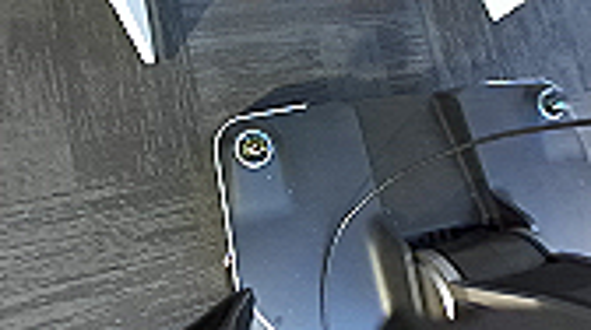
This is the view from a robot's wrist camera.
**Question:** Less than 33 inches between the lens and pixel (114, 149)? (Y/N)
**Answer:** Y.

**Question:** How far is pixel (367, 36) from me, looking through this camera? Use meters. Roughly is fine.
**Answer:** 0.82 meters.

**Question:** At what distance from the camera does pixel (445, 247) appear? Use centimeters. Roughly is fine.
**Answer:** 41 centimeters.

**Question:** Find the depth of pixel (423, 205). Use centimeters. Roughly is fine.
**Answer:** 51 centimeters.

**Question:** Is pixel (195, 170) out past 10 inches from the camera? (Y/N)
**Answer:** Y.

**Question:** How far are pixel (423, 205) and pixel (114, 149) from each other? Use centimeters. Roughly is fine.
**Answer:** 61 centimeters.

